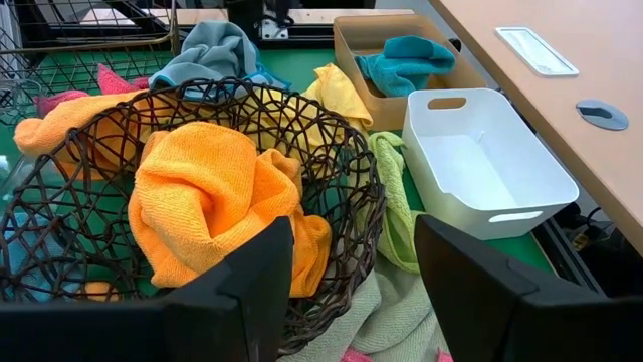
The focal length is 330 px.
In normalised coordinates running from -1 at the left edge to +1 at the right edge, is the soft light blue microfiber towel @ [36, 280]'s horizontal coordinate positive or negative?
negative

What sign is the soft light blue microfiber towel @ [36, 280]'s horizontal offset from centre if rightward counts as positive, positive or negative?
negative

To keep a napkin apart from the cloth @ [206, 200], which side of the photo, right or left, should it be placed on?
right

